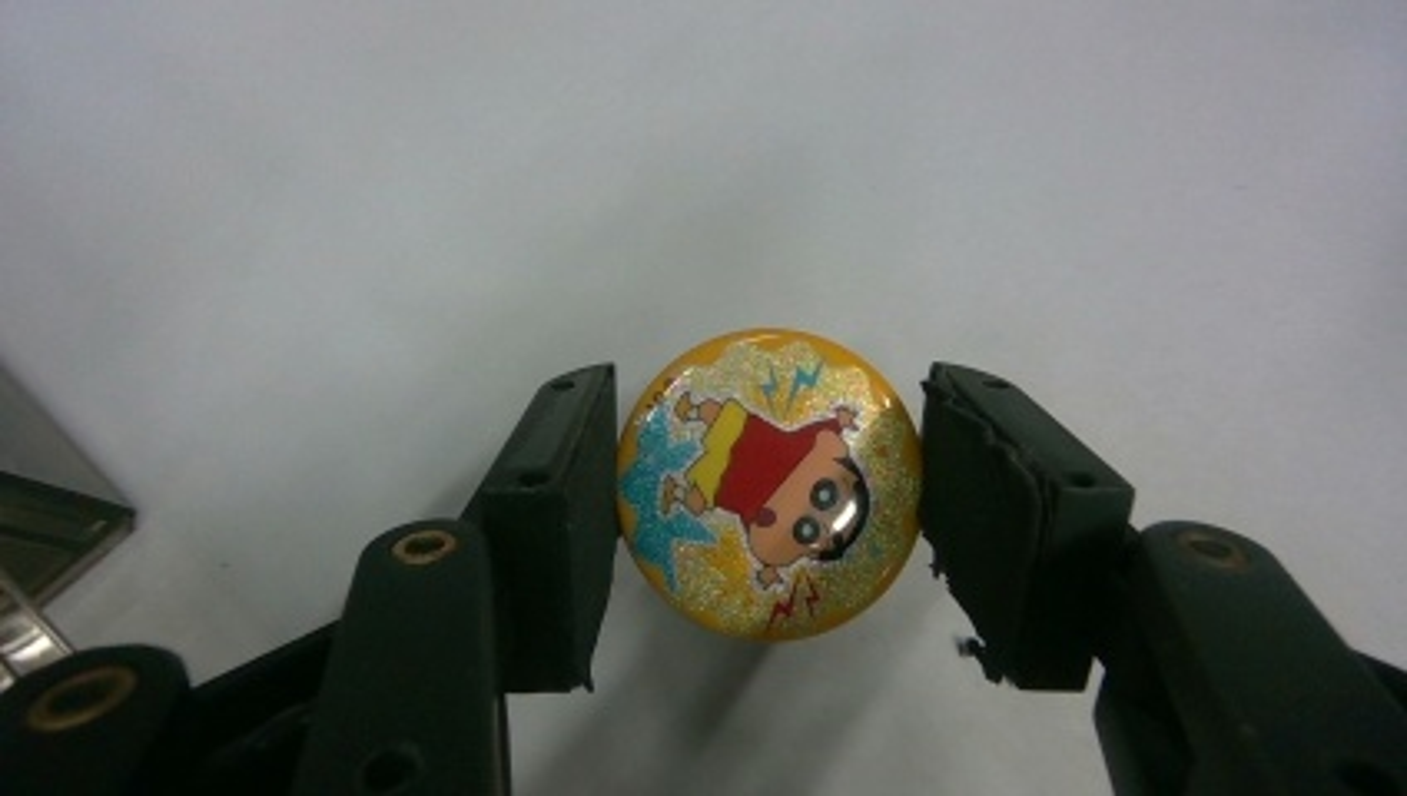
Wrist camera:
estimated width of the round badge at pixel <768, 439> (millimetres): 37
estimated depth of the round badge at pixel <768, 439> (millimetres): 90
